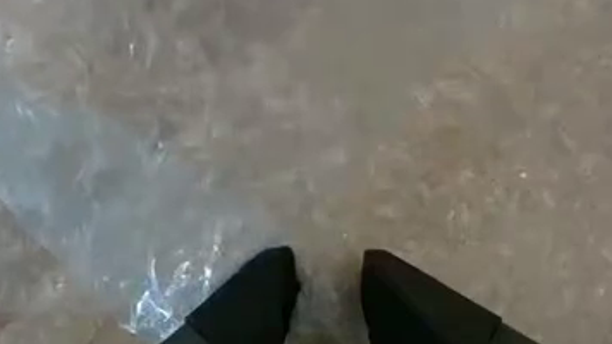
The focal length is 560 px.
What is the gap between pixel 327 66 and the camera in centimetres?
11.8

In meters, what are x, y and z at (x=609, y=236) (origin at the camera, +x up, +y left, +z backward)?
(-0.013, -0.063, -0.119)

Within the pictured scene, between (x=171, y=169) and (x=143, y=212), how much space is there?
1.0 cm

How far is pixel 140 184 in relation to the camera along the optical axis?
4.26 inches

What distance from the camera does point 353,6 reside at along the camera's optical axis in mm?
120

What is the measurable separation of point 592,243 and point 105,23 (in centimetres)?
11.0

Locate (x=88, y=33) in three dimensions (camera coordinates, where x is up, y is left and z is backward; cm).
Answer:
(2.8, 4.4, -11.1)

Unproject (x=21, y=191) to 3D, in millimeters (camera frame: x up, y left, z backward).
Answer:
(-4, 55, -105)

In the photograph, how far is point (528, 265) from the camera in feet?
0.376

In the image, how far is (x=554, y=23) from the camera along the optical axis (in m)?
0.125

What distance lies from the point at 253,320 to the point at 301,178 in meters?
0.043

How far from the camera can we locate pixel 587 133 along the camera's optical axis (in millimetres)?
122

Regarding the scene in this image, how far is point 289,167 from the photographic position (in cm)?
11.3

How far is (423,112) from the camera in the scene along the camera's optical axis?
0.388ft

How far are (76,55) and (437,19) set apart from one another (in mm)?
76

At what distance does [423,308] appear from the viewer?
80 mm

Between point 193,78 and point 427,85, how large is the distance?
4.9 centimetres

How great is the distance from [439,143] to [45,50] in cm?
8.2
